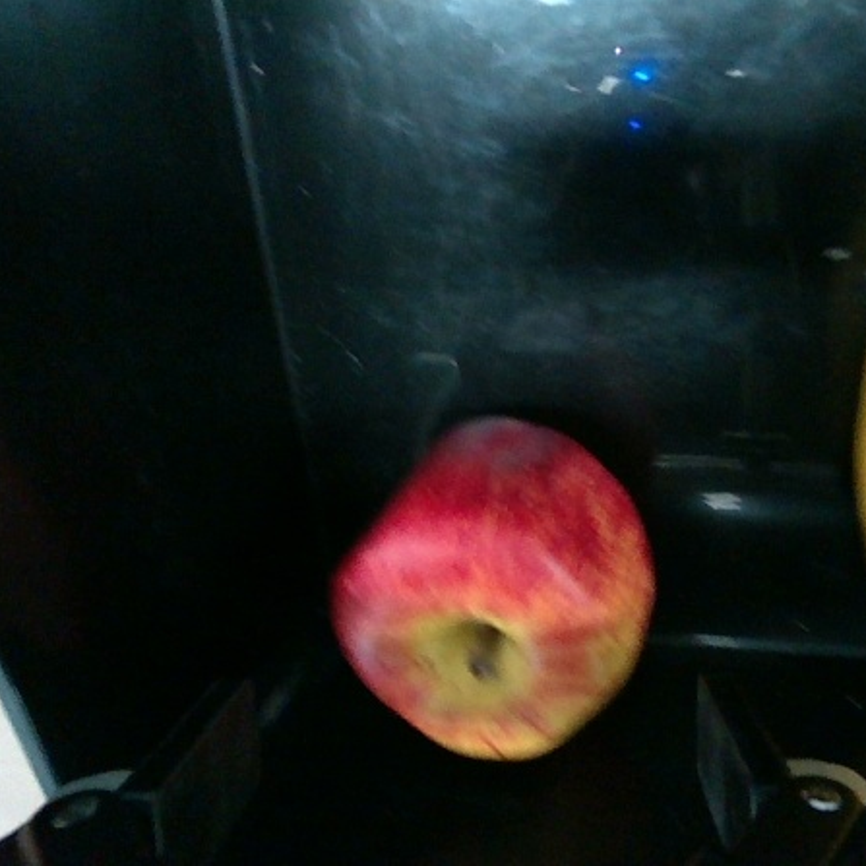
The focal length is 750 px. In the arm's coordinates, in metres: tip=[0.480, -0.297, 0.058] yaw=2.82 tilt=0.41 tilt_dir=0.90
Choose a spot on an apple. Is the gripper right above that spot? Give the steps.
Apple: pixel (491, 605)
Going straight down, the gripper lands at: (481, 693)
Offset right in the picture: about 0.004 m
Offset up in the picture: about 0.028 m
Picture right, in the arm's axes = (cos(yaw), sin(yaw)) = (cos(2.82), sin(2.82)) = (-0.949, 0.316)
Picture up, in the arm's axes = (-sin(yaw), cos(yaw)) = (-0.316, -0.949)
Move = offset right * picture right + offset up * picture up = 0.004 * (-0.949, 0.316) + 0.028 * (-0.316, -0.949) = (-0.013, -0.025) m
Goal = tip + move = (0.480, -0.297) + (-0.013, -0.025) = (0.467, -0.322) m
Distance to move = sqrt((-0.013)^2 + (-0.025)^2) = 0.028 m
Lined up (within 0.02 m)? 0.028 >= 0.02, so no
